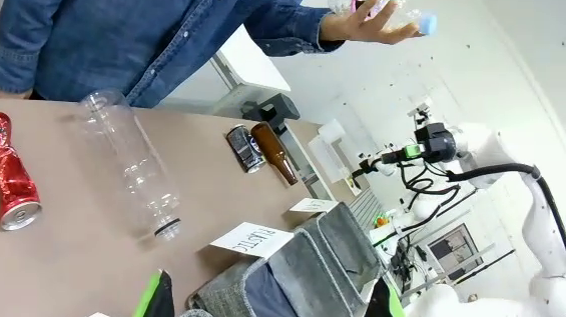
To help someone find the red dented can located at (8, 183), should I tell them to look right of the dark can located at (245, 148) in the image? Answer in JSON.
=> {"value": "no"}
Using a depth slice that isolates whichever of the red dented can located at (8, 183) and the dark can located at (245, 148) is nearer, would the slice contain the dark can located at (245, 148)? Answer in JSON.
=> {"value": "no"}
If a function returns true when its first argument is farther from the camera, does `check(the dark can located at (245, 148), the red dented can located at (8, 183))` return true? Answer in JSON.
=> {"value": "yes"}
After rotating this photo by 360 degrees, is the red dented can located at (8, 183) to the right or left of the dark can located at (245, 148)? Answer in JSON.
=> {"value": "left"}
